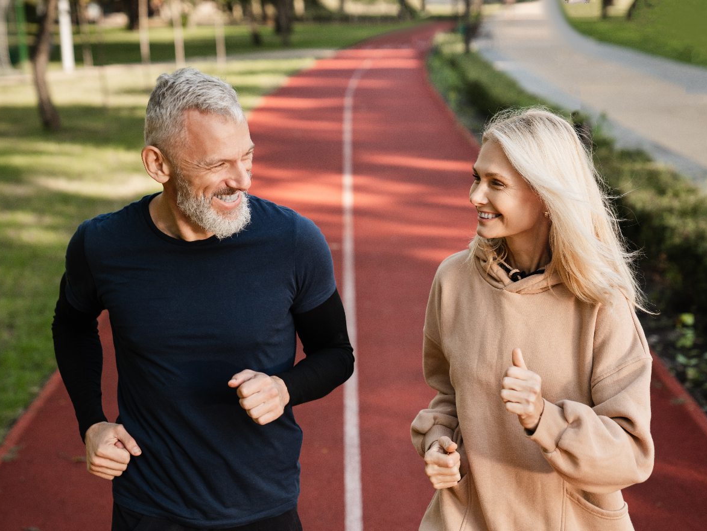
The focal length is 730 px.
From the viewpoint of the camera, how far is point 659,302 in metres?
7.97

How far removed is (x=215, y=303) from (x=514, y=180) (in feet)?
3.39

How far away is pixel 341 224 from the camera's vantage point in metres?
11.7

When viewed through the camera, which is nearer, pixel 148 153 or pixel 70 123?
pixel 148 153

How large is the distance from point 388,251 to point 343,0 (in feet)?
225

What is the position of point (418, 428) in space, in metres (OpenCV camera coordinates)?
(0.22, 0.55, 2.47)

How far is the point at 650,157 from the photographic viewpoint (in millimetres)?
11169

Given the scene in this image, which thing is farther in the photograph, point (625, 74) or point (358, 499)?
point (625, 74)

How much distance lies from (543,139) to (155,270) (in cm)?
131

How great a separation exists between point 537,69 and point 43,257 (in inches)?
965

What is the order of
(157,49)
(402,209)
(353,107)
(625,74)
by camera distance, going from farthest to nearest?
(157,49), (625,74), (353,107), (402,209)

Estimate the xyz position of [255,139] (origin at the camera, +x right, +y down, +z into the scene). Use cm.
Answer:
(-250, -322, 1867)

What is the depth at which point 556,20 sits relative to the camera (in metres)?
16.0

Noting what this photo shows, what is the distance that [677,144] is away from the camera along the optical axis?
56.8 feet

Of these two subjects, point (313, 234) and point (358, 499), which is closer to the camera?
point (313, 234)

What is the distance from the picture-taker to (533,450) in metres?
2.25

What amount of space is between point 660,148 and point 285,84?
16.1 m

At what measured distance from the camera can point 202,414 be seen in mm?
2424

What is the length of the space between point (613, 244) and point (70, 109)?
23374mm

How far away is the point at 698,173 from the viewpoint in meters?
14.1

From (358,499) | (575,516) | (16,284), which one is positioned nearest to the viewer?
(575,516)

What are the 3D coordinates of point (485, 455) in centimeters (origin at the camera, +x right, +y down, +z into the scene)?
(42, 60, 230)

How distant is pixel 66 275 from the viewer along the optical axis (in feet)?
8.62
